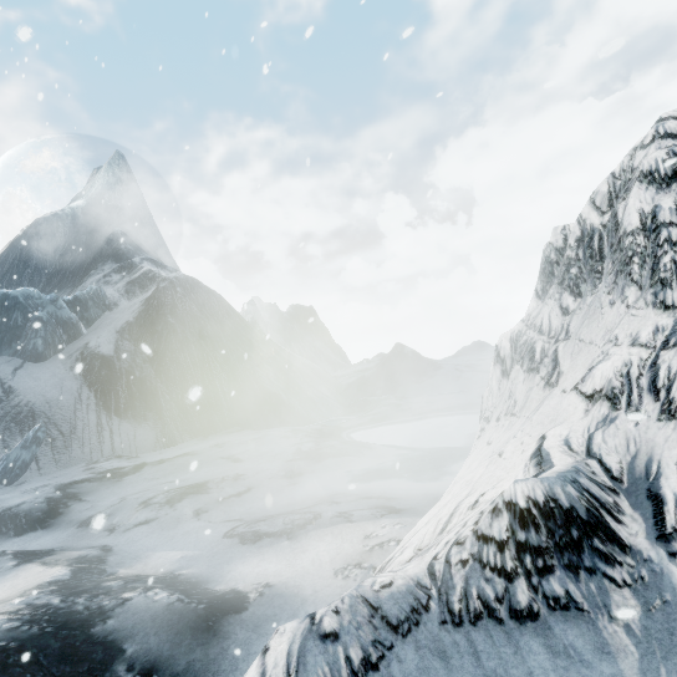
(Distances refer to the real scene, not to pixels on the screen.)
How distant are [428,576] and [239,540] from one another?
4.48 m

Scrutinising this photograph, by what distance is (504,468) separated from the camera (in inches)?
116

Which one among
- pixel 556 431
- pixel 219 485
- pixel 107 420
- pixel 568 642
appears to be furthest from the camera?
pixel 107 420

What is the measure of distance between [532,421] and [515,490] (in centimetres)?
127

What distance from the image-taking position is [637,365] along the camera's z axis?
2.79 metres

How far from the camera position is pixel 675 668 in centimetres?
161

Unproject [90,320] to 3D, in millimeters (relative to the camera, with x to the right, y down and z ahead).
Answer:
(-15684, -1105, 24408)

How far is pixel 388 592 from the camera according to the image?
202 centimetres

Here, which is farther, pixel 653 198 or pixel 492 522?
pixel 653 198

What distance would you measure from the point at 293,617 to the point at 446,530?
6.50ft

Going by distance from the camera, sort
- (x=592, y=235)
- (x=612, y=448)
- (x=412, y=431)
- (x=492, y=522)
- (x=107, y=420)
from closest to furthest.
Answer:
1. (x=492, y=522)
2. (x=612, y=448)
3. (x=592, y=235)
4. (x=412, y=431)
5. (x=107, y=420)

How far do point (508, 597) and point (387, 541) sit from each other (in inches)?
122

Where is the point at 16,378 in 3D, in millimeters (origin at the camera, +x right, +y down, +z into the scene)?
(-15362, 1951, 18284)

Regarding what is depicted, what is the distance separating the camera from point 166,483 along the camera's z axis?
10.8 meters

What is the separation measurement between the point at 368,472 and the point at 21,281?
3895 centimetres

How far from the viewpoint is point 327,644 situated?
177cm

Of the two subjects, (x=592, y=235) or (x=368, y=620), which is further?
(x=592, y=235)

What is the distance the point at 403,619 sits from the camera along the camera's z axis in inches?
74.8

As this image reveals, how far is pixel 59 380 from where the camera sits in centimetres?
1863

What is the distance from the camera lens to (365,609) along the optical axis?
192cm

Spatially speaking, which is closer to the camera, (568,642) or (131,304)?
(568,642)

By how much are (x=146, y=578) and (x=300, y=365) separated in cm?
2375

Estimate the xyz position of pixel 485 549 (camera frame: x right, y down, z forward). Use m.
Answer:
(0.77, 1.11, 2.11)
